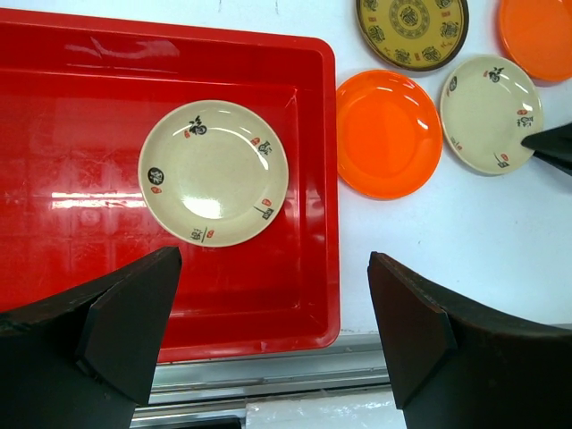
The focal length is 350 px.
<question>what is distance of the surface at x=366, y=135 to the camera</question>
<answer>It's about 41.3 centimeters away.</answer>
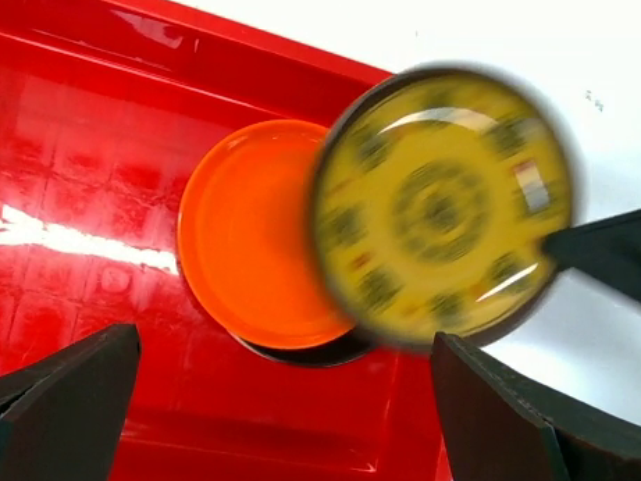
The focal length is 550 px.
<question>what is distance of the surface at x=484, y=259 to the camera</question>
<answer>It's about 30.7 centimeters away.</answer>
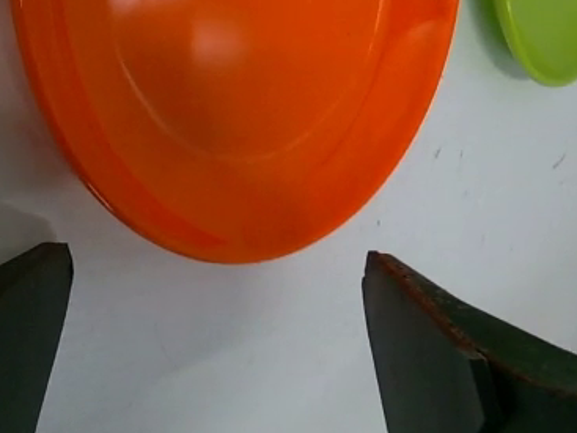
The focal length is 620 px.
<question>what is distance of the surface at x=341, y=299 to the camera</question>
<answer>It's about 24.0 centimeters away.</answer>
